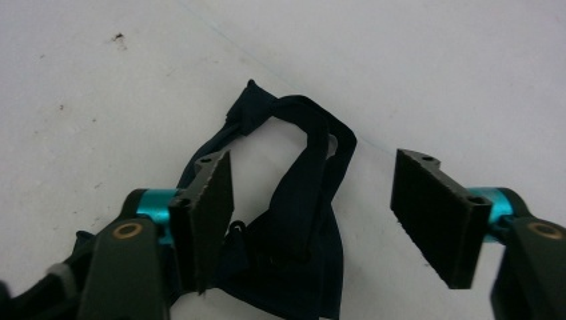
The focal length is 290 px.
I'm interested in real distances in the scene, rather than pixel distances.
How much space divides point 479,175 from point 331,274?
84 mm

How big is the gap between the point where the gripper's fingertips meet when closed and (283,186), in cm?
1.0

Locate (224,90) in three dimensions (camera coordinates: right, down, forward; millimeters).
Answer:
(-30, -36, 151)

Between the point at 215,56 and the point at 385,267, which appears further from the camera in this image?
the point at 215,56

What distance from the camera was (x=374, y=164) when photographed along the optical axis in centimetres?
13.8

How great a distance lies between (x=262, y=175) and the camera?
5.44 inches

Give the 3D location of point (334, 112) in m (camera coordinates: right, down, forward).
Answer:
(0.026, -0.024, 0.146)

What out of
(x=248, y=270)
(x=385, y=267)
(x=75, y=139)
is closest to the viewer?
(x=248, y=270)

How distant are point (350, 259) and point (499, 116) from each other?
10.3cm

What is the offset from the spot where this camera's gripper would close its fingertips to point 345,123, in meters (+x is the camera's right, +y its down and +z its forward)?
(0.022, -0.025, 0.032)

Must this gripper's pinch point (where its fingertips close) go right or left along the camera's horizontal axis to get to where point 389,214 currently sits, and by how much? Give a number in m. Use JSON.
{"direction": "right", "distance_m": 0.039}

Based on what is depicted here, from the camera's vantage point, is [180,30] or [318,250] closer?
[318,250]

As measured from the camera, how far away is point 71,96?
153 millimetres

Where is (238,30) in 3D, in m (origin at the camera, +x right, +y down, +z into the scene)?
(-0.025, -0.073, 0.162)

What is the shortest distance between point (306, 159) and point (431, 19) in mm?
116

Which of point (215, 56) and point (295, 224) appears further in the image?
point (215, 56)

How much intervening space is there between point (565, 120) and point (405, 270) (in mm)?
110

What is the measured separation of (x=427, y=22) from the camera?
0.16 metres

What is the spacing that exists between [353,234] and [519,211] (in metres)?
0.07

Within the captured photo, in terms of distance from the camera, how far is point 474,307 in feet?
0.39

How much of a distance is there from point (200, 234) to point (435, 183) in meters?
0.06

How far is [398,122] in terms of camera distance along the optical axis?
0.472ft

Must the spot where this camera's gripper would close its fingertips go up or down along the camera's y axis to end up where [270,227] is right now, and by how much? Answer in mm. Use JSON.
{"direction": "down", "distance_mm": 20}

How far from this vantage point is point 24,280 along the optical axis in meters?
0.13

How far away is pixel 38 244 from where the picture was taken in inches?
5.19

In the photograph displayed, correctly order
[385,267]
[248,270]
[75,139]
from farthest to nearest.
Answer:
[75,139], [385,267], [248,270]

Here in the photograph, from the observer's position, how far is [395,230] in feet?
0.42
